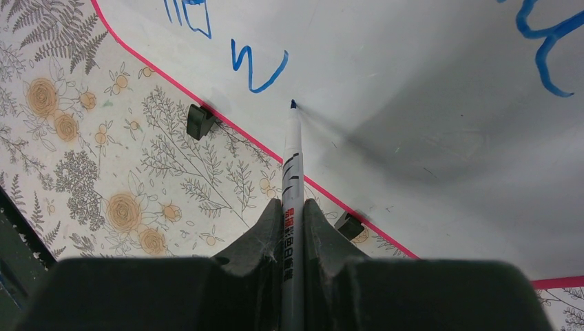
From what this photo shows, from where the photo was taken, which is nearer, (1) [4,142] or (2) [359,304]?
(2) [359,304]

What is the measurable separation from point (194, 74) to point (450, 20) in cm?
17.0

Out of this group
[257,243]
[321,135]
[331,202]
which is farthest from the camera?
[331,202]

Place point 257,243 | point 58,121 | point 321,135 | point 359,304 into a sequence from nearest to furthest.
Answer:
1. point 359,304
2. point 257,243
3. point 321,135
4. point 58,121

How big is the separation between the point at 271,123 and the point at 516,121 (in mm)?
134

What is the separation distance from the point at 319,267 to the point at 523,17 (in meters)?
0.088

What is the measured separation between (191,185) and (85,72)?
15.6 cm

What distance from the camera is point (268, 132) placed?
0.689ft

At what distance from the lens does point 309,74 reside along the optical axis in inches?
5.77

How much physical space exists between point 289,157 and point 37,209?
333 millimetres

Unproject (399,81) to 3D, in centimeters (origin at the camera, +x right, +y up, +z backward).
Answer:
(4.2, 3.5, -12.0)

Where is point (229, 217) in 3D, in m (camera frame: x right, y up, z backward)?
(-0.059, -0.044, -0.271)

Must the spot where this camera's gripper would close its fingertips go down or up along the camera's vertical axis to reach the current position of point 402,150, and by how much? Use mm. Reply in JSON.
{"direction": "up", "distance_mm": 27}

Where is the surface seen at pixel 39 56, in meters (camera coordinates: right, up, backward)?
(-0.259, 0.114, -0.299)

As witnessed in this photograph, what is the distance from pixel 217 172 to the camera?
26.9 centimetres

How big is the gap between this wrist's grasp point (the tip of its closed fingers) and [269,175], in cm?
11.2

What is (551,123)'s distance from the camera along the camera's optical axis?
0.097 meters

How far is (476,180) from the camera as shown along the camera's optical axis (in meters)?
0.132

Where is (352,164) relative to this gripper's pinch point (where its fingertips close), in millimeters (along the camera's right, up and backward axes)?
(35, 21, -29)

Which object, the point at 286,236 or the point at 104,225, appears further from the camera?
the point at 104,225

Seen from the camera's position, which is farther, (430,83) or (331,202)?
(331,202)

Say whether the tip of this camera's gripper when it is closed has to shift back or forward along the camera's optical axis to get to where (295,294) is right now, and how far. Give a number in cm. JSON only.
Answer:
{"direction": "back", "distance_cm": 5.3}

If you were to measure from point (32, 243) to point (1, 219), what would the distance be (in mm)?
46

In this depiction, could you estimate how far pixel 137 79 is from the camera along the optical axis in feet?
0.910

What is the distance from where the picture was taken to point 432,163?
0.462 feet

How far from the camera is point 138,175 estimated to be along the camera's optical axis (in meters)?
0.288

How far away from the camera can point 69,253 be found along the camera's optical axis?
317 millimetres
